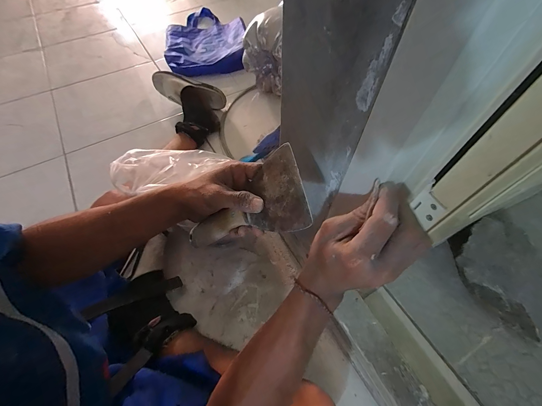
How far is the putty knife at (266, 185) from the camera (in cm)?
28.5
